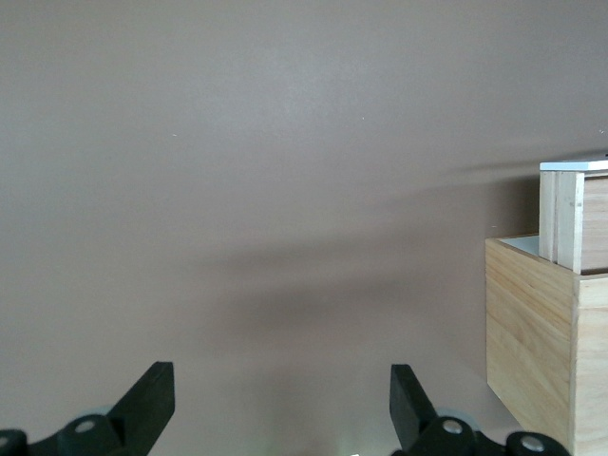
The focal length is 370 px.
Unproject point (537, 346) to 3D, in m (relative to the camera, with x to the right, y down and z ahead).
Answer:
(0.291, 0.144, 0.461)

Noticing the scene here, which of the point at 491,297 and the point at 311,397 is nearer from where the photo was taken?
the point at 491,297

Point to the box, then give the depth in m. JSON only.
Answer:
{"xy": [532, 343], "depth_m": 0.471}

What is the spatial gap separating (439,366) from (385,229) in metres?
0.261

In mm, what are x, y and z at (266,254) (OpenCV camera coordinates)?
(-64, 35, 581)

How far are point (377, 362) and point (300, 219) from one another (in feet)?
0.908

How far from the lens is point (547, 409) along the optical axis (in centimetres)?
45.0

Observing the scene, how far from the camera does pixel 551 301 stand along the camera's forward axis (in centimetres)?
42.4

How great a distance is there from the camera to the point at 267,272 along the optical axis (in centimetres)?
58.7

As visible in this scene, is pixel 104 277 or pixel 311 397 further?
pixel 311 397

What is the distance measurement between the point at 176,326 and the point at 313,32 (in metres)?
0.496

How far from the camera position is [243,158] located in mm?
550

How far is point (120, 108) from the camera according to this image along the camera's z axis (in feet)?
1.748

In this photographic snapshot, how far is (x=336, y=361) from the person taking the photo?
2.035 feet

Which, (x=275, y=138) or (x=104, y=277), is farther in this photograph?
(x=104, y=277)

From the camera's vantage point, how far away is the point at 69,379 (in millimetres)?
619

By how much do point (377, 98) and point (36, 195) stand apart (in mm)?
534

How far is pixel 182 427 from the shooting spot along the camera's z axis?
0.637 metres
